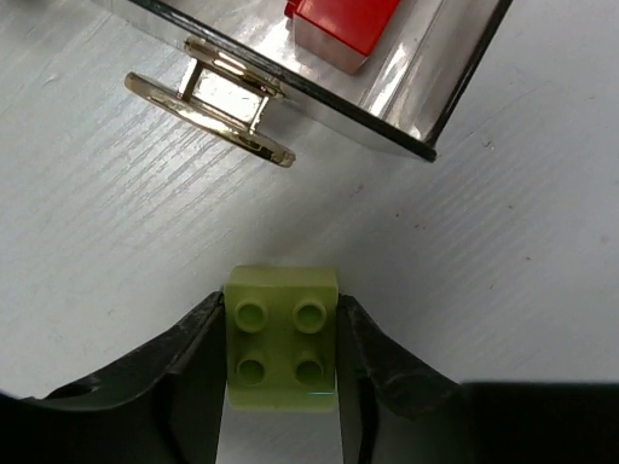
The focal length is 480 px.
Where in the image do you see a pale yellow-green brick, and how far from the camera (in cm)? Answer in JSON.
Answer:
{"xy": [281, 344], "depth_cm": 13.3}

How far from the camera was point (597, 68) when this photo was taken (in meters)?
0.14

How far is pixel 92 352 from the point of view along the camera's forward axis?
153 mm

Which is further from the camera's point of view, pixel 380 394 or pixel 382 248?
pixel 382 248

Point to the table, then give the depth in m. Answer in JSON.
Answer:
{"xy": [68, 236], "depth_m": 0.146}

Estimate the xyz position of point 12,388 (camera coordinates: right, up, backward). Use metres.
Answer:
(-0.101, -0.053, -0.156)

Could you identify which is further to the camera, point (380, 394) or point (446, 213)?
point (446, 213)

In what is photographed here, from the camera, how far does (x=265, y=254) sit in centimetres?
14.7

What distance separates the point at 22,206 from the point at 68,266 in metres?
0.02

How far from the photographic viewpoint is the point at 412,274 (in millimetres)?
149

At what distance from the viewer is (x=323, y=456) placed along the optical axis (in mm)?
161

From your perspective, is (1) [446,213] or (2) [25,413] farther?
(1) [446,213]

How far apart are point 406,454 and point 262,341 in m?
0.09

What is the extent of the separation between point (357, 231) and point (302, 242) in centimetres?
1.7

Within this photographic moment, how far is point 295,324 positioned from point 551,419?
0.10 meters

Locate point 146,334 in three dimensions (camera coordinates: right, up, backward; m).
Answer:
(-0.053, -0.033, -0.152)

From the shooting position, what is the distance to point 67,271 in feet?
0.48

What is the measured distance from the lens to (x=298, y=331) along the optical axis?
13.2 cm

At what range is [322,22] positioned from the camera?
10.3 centimetres
